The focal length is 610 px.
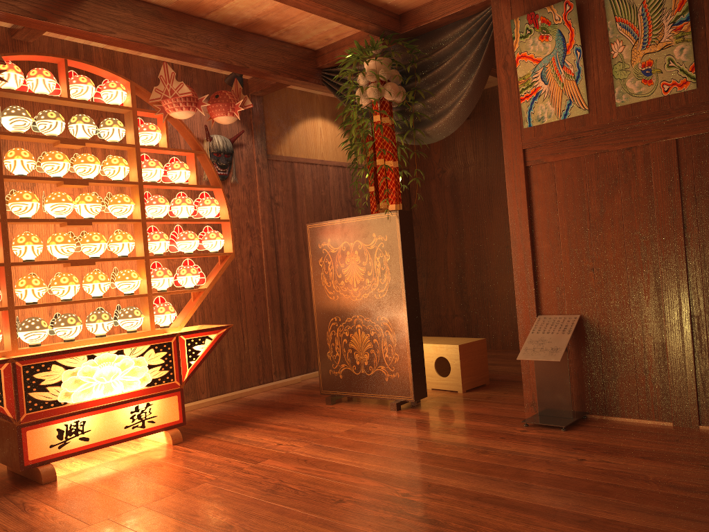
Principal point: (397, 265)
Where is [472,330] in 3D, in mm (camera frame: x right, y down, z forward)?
(758, 645, 6166)

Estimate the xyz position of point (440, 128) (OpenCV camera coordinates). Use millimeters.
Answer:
(276, -875, 3897)

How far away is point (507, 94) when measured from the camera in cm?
351

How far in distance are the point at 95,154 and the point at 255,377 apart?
6.66 ft

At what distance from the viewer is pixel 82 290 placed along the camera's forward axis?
3929mm

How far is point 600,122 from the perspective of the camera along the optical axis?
3.17 meters

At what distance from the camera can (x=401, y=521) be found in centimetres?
218

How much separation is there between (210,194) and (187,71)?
0.93 meters

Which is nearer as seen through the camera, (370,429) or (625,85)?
(625,85)

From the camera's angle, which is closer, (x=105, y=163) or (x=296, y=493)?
(x=296, y=493)

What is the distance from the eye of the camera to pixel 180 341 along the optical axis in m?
3.61

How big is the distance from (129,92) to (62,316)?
1.36 metres

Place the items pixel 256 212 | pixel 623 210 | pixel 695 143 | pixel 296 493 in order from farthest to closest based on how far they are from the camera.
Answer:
pixel 256 212
pixel 623 210
pixel 695 143
pixel 296 493

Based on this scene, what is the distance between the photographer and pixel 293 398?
447 cm

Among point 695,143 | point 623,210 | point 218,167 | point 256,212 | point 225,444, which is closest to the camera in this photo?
point 695,143

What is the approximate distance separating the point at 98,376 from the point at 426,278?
3.80 meters

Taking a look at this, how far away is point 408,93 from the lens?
409 cm

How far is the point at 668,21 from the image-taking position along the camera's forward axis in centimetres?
291

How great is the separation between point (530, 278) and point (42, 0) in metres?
2.93

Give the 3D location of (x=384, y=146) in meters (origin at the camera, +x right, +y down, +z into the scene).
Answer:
(-0.08, -0.77, 3.94)

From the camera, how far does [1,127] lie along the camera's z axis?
143 inches

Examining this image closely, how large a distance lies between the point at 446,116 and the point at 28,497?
2996mm

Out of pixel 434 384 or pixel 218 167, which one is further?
pixel 218 167
